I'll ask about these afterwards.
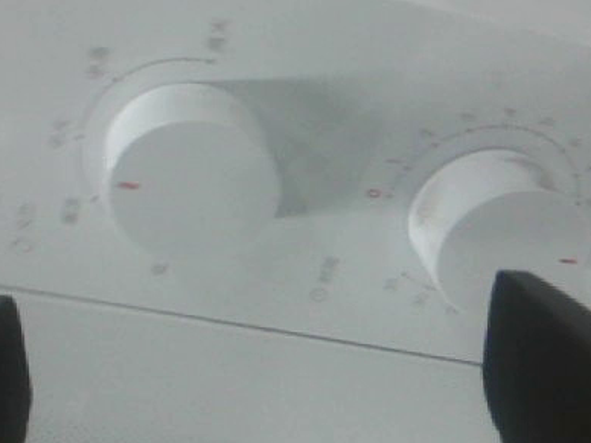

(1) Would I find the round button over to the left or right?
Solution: left
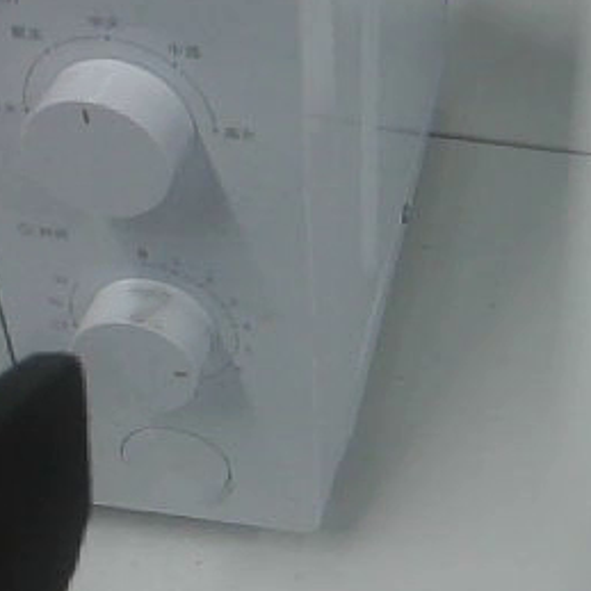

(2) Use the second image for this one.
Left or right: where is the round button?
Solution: left
